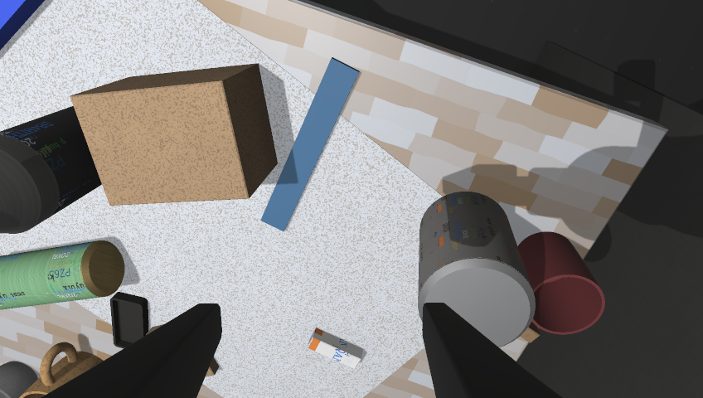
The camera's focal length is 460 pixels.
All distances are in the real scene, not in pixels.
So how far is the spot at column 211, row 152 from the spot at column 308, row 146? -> 3.4 inches
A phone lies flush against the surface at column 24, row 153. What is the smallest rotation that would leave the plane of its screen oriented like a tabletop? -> 90 deg
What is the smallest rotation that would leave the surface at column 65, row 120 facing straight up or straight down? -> 90 deg
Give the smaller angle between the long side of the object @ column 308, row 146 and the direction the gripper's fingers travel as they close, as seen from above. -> 64 deg
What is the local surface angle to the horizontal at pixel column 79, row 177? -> 90 deg
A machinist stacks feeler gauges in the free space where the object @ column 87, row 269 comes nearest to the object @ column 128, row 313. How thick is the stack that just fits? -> 0.8 inches
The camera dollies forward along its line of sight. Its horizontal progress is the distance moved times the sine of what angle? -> 26 deg
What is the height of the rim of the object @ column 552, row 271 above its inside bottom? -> 2.4 inches
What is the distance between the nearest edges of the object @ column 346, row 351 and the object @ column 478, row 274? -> 5.1 inches
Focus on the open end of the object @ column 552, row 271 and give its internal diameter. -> 1.9 inches
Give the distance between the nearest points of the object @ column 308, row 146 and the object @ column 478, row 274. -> 3.9 inches
